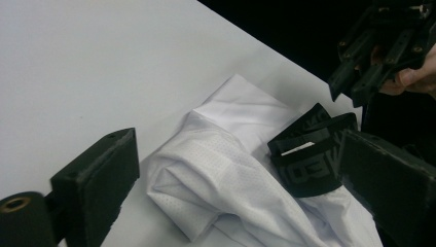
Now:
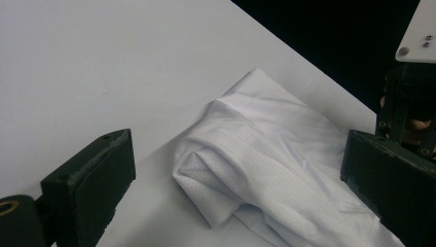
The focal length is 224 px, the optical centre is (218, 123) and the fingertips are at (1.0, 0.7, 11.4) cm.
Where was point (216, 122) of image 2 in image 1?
[186, 135]
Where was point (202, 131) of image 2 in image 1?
[171, 146]
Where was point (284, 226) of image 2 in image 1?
[263, 230]
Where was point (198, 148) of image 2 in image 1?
[169, 163]
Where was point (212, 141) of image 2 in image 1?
[180, 155]
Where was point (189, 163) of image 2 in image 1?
[162, 179]
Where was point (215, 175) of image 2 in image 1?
[188, 188]
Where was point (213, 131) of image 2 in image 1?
[183, 144]
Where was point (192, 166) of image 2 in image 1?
[165, 182]
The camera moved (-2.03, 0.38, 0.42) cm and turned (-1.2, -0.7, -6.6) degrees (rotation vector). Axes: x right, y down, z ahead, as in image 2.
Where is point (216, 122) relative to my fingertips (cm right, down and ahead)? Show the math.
In image 1: (186, 135)
Lens distortion: small
Corrected for the turn = (186, 135) rotated by (1.2, 0.7, 6.6) degrees = (188, 127)
Shift in x = 188 − 216 = -28 px
Pixels from centre = 188 − 218 = -30 px
Depth = (focal length × move right − pixels from centre × move ahead) / shift = (224 × (-2.03) − (-30) × 0.42) / (-28) = (-454.72 − (-12.6)) / (-28) = -442.12 / (-28) = 15.8 cm
Right of the camera = (x − centre x) × depth / focal length = (216 − 218) × 15.8 / 224 = -0.1 cm
Down from the camera = (y − centre y) × depth / focal length = (122 − 123) × 15.8 / 224 = -0.1 cm
From the fingertips = (right, down, depth) − fingertips = (-0.1, -0.1, 15.8) − (1.0, 0.7, 11.4) = (-1.1, -0.8, 4.4) cm
Would the fingertips close on that exact spot? no
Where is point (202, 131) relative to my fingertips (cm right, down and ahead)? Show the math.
In image 1: (171, 146)
Lens distortion: small
Corrected for the turn = (171, 146) rotated by (1.2, 0.7, 6.6) degrees = (172, 136)
Shift in x = 172 − 202 = -30 px
Pixels from centre = 172 − 218 = -46 px
Depth = (focal length × move right − pixels from centre × move ahead) / shift = (224 × (-2.03) − (-46) × 0.42) / (-30) = (-454.72 − (-19.32)) / (-30) = -435.4 / (-30) = 14.5 cm
Right of the camera = (x − centre x) × depth / focal length = (202 − 218) × 14.5 / 224 = -1.0 cm
Down from the camera = (y − centre y) × depth / focal length = (131 − 123) × 14.5 / 224 = 0.5 cm
From the fingertips = (right, down, depth) − fingertips = (-1.0, 0.5, 14.5) − (1.0, 0.7, 11.4) = (-2.0, -0.2, 3.1) cm
Would the fingertips close on that exact spot? no
